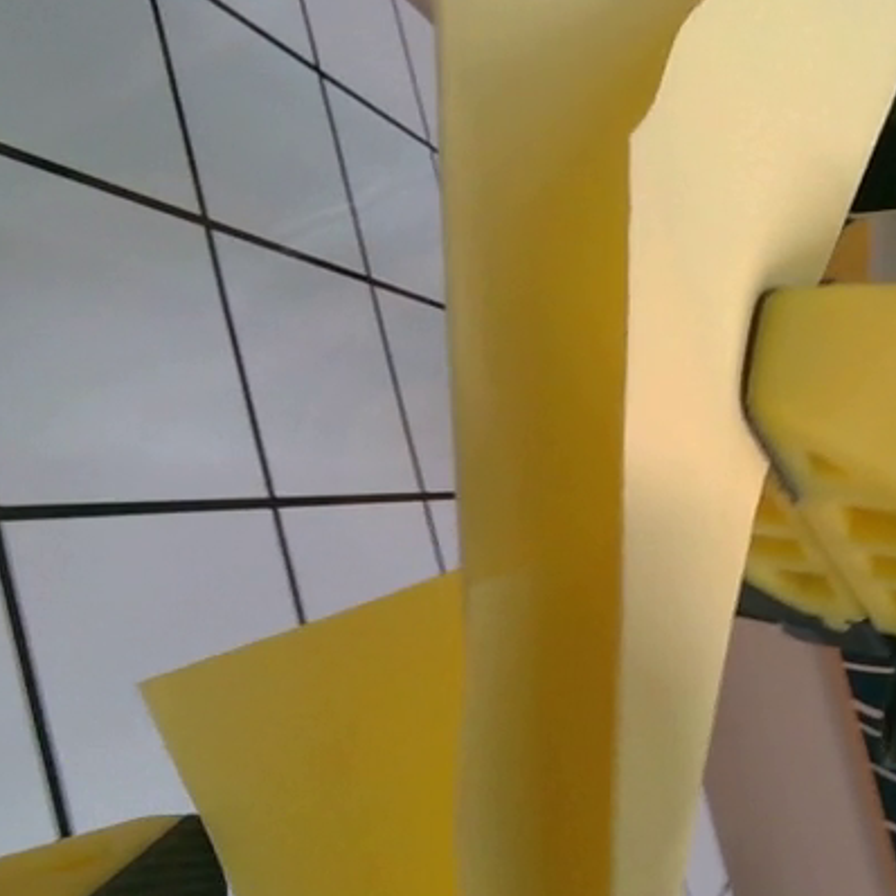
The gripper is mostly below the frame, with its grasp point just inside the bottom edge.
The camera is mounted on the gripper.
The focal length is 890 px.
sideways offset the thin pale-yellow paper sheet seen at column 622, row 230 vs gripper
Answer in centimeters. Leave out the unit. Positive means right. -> +0.3
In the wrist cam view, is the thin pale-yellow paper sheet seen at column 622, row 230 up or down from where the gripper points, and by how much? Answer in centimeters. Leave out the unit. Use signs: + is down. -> -6.2
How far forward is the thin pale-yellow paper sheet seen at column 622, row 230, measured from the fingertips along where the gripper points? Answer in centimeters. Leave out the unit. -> 0.7
